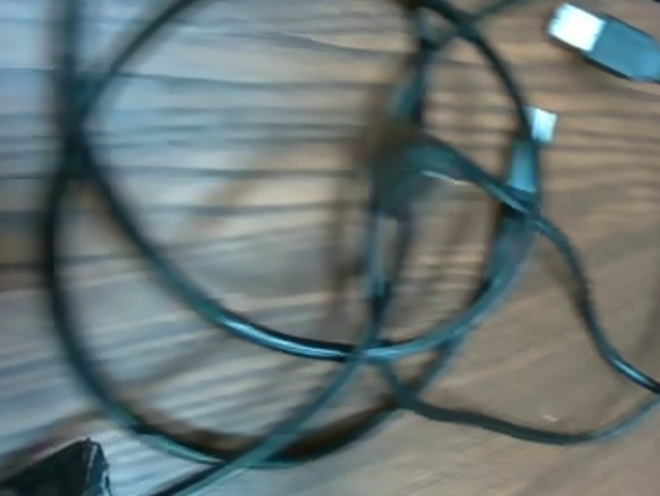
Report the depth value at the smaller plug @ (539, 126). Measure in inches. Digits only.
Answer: 7.9
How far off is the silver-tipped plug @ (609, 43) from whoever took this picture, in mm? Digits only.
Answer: 203
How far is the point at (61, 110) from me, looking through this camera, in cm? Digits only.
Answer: 14.0
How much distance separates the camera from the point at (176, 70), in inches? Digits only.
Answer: 5.9
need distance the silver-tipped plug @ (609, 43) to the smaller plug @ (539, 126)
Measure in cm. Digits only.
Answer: 4.1
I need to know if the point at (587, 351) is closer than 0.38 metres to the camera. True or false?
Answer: true
